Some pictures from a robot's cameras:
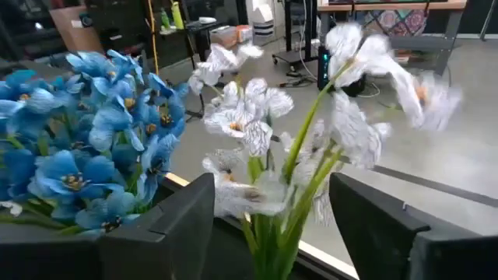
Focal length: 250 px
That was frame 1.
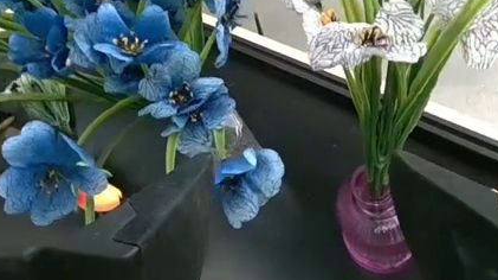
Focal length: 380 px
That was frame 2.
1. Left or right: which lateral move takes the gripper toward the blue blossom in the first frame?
Left
